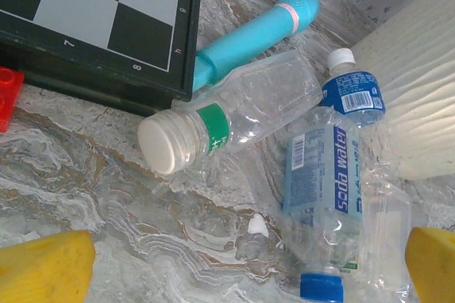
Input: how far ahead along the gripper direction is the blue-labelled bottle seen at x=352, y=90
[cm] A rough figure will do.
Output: About 25 centimeters, forward only.
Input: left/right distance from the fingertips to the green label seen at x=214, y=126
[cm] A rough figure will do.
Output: It comes to 2 centimeters left.
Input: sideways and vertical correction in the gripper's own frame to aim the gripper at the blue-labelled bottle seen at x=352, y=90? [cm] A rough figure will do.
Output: Move the gripper 11 centimeters right and 3 centimeters down.
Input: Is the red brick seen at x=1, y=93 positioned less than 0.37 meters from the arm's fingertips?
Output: yes
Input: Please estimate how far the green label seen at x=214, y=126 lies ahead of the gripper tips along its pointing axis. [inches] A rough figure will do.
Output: 5 inches or so.
